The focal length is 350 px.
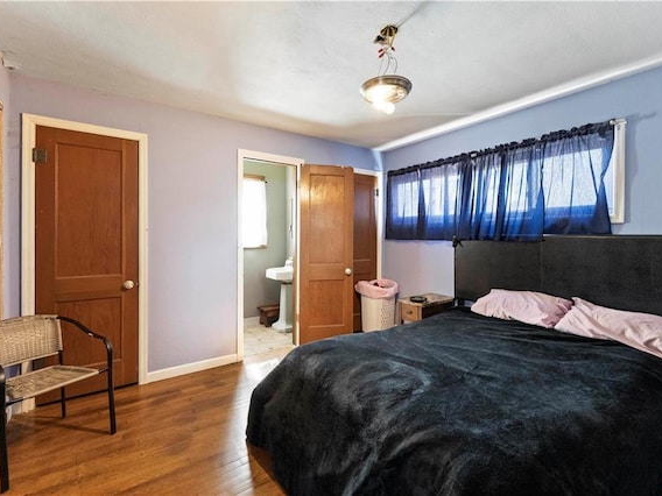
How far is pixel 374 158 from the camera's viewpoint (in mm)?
4719

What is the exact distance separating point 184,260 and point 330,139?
2.21 m

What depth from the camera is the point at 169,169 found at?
10.6ft

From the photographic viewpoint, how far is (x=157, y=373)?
3.22 m

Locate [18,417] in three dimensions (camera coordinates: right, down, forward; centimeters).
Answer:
(-227, 123, 258)

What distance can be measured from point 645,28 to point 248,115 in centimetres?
303

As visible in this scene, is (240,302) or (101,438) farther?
(240,302)

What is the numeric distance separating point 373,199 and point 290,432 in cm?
342

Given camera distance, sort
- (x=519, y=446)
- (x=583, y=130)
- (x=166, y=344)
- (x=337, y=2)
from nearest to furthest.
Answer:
(x=519, y=446)
(x=337, y=2)
(x=583, y=130)
(x=166, y=344)

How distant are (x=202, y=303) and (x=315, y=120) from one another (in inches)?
85.6

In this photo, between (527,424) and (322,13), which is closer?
(527,424)

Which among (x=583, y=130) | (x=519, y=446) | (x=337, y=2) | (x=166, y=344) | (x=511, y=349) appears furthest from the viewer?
(x=166, y=344)

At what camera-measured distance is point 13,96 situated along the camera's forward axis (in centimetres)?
262

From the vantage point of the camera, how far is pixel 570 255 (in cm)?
268

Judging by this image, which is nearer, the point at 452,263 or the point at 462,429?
the point at 462,429

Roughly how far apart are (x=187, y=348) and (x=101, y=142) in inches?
77.5

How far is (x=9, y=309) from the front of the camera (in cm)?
260

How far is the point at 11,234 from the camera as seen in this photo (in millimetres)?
2596

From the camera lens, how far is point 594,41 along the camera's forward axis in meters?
2.10

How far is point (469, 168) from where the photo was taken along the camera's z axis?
11.4ft

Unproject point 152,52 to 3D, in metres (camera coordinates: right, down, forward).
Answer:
(-1.18, -1.29, 2.32)

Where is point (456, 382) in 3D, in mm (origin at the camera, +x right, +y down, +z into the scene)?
(598, 640, 1631)

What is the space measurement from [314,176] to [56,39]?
2.40 m
